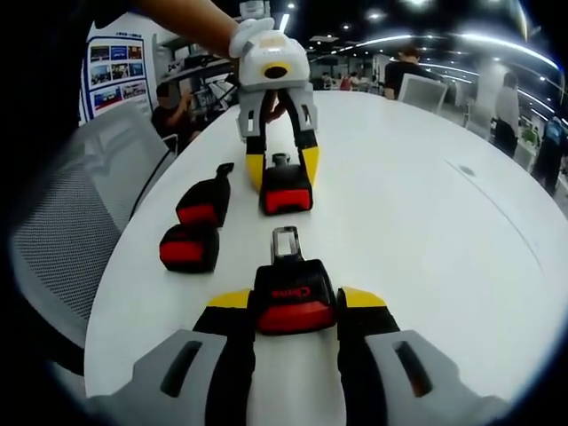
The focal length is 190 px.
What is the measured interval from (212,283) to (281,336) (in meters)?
0.071

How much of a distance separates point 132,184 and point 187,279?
0.811ft

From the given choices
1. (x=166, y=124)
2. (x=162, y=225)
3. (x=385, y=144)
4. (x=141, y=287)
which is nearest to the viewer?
(x=141, y=287)

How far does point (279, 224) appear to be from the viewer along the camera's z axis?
0.186 meters

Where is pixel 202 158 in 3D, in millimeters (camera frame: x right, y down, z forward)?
(-182, -111, 356)

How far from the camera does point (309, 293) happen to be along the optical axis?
0.104 m

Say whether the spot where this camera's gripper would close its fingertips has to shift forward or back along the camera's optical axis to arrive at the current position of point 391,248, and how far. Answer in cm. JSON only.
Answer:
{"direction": "forward", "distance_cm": 2.3}

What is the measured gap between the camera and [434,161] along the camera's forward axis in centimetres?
27.6

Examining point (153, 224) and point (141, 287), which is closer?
point (141, 287)

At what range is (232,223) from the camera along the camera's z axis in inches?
7.59

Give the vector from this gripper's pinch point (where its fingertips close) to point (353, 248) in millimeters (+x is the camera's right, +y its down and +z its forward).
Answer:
(52, -30, 28)

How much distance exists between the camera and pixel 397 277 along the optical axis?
0.125 meters

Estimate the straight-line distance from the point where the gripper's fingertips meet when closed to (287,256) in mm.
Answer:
31

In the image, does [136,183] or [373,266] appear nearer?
[373,266]

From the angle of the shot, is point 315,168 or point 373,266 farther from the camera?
point 315,168

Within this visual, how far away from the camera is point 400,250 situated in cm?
14.4

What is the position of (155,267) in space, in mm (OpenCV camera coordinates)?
(-136, 58, 150)

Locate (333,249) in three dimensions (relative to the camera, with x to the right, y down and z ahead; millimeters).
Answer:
(38, 33, 155)

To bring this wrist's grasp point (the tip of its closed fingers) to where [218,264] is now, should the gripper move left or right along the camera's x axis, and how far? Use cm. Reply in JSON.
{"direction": "left", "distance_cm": 6.6}

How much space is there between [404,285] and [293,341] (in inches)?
3.65

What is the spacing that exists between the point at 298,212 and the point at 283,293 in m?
0.104

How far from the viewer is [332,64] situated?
3.740 meters

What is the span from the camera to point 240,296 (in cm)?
9.2

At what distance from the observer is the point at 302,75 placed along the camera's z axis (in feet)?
0.494

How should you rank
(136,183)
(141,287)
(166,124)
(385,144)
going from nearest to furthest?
(141,287) → (136,183) → (385,144) → (166,124)

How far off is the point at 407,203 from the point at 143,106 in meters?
2.580

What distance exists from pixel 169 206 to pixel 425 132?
65.8 cm
